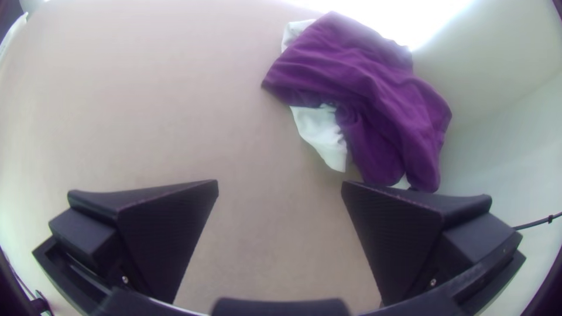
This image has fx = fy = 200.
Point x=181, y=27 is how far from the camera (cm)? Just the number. 27.0
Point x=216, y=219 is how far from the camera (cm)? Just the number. 20.3
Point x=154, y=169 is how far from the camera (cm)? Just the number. 19.8
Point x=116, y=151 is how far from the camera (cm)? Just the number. 18.7
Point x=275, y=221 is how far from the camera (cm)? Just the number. 22.1
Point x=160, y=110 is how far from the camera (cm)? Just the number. 22.2
